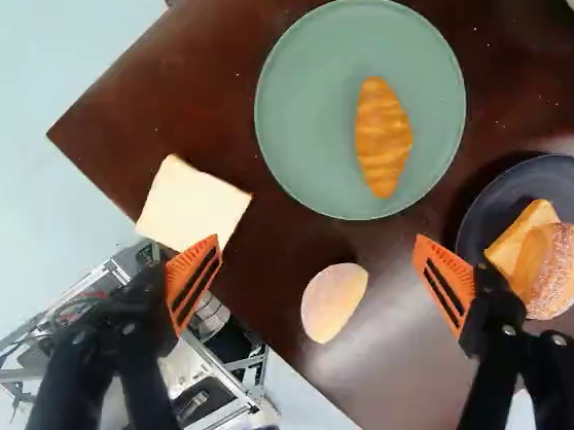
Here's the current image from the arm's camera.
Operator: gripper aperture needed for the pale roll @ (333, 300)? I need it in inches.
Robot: 2.7
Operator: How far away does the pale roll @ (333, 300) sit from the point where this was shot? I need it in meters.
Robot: 0.303
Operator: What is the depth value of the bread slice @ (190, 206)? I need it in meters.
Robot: 0.302
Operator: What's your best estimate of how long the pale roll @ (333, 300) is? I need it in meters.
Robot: 0.111
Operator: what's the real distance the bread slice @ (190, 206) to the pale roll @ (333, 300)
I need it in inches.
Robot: 8.4
